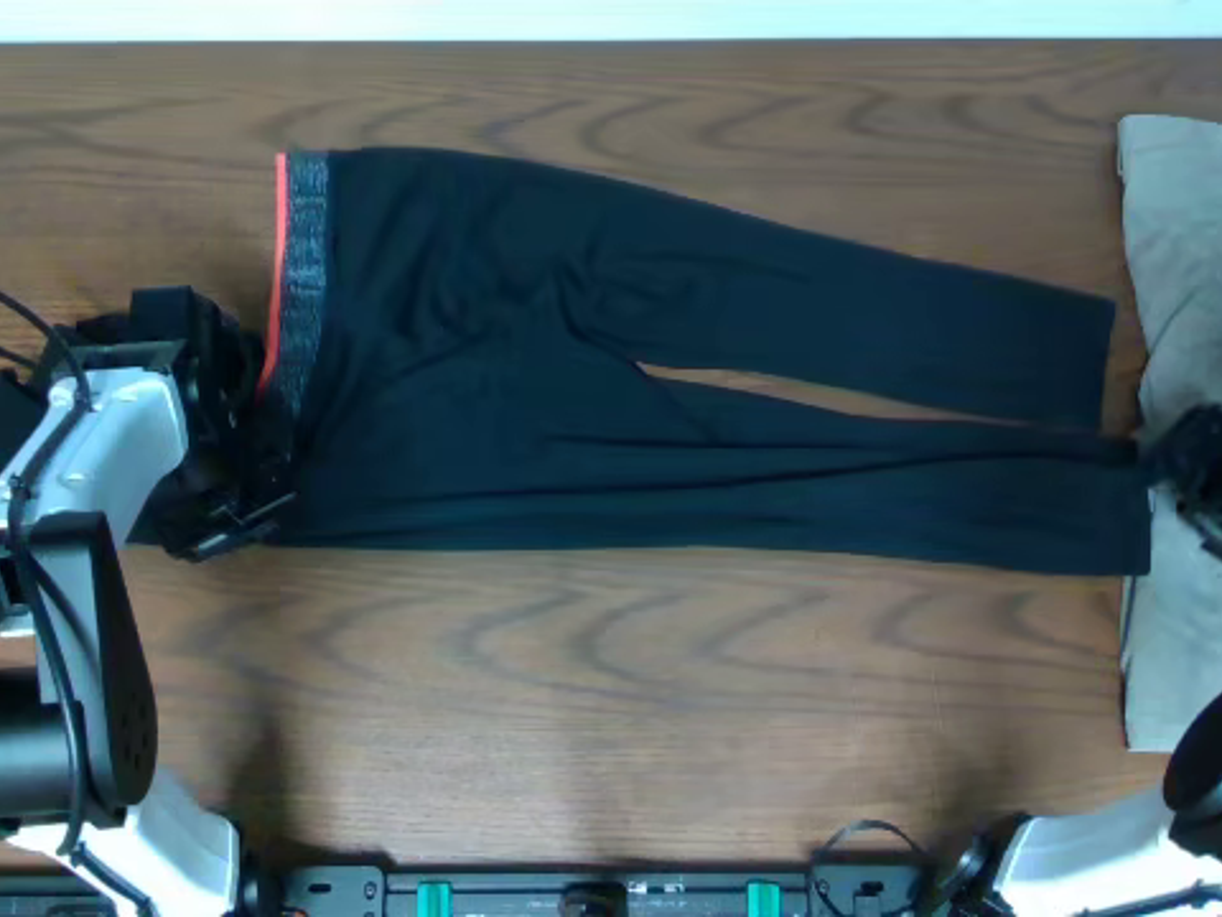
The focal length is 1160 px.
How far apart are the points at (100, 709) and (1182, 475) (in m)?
0.689
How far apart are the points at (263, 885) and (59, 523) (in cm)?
34.1
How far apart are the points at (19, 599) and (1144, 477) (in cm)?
71.6
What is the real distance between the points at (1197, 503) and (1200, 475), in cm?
1.9
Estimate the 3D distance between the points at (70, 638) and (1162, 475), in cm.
68.6
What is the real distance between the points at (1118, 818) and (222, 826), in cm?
49.9
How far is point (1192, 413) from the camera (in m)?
0.804
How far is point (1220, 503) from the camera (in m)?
0.749
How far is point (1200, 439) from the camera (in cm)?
78.0
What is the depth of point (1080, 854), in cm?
60.6
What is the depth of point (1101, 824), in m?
0.604
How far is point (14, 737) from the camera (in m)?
0.468
